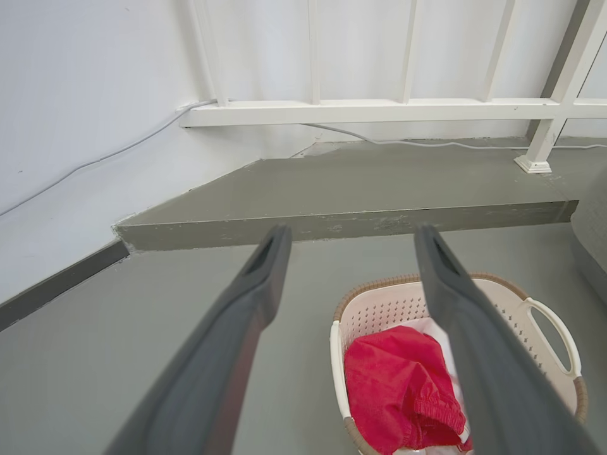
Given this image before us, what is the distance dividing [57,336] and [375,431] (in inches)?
22.62

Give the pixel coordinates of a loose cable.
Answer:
(380, 141)

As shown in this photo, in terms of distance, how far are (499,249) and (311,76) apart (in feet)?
1.838

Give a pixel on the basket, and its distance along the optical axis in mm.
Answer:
(380, 310), 478 mm

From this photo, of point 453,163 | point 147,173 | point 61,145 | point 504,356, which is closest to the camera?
point 504,356

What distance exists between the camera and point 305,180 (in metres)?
0.775

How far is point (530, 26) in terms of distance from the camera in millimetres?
743

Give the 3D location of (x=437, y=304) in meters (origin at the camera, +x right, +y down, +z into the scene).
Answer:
(0.037, 0.022, 0.083)

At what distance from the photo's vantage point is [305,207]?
697 millimetres

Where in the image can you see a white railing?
(443, 110)

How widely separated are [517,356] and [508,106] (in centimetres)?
77.5

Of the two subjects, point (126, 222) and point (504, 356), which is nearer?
point (504, 356)

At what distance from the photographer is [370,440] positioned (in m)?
0.380

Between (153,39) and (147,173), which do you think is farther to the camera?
(147,173)

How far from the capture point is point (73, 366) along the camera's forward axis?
0.549 metres

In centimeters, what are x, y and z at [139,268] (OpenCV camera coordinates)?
(-35.0, 8.7, 70.1)

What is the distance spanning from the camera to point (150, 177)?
0.682 meters

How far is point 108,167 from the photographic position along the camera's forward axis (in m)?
0.612

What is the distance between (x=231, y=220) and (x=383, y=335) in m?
0.395

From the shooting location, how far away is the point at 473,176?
0.746 m
